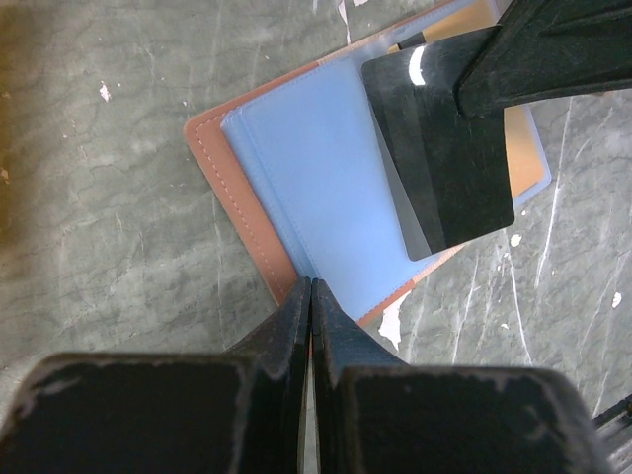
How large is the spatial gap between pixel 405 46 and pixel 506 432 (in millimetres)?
153

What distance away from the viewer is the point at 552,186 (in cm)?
21.4

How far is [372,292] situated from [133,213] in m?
0.097

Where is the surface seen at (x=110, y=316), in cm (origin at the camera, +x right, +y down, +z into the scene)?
(-6.9, 2.6, 12.9)

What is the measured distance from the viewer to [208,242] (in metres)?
0.140

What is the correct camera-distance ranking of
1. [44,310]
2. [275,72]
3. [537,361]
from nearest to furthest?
[44,310] < [275,72] < [537,361]

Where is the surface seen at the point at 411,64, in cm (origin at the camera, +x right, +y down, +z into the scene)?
(3.7, -6.7, 14.8)

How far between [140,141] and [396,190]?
0.099 meters

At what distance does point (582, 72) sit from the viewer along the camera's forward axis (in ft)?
0.442

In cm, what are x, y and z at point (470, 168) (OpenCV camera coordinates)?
(6.6, -3.0, 16.4)

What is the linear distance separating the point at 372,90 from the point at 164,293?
109 mm

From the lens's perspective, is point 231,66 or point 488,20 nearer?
point 231,66

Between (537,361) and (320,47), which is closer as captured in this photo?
(320,47)

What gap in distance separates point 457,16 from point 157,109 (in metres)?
0.124

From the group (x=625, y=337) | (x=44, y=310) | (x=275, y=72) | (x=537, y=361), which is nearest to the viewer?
(x=44, y=310)

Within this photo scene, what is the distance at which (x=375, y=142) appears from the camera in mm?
155

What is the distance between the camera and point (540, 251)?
0.215 metres

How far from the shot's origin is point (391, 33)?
15.3cm

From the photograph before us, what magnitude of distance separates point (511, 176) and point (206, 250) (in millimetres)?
139

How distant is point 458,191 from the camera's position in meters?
0.166

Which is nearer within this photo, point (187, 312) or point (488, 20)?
point (187, 312)

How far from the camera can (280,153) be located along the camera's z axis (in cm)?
13.8

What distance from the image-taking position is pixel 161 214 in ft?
0.435
